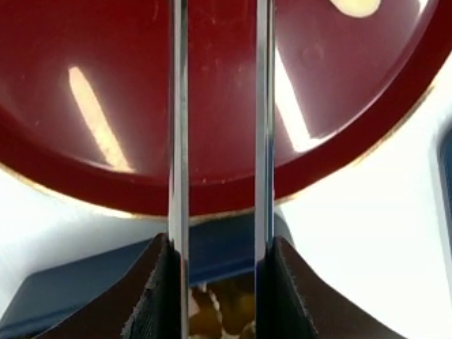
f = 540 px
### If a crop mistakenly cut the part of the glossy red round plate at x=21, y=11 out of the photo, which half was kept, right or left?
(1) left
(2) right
2

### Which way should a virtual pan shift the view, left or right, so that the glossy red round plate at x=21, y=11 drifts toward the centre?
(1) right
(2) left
2

